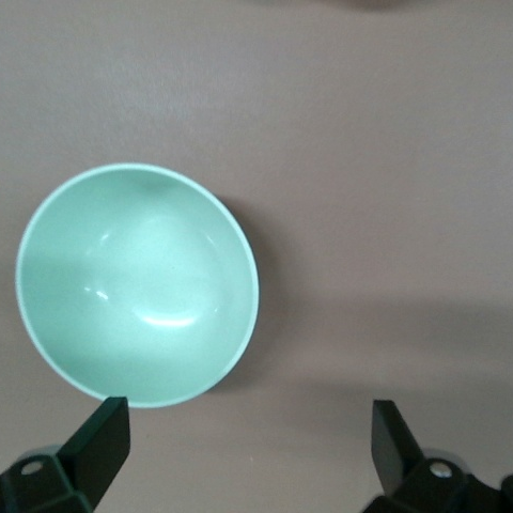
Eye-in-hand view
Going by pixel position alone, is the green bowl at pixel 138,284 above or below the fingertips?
above
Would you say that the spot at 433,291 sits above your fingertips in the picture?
yes
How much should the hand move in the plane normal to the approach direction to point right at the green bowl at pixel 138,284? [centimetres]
8.4 to the left, then 2.9 up
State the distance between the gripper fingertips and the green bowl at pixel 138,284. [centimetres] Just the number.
14.7
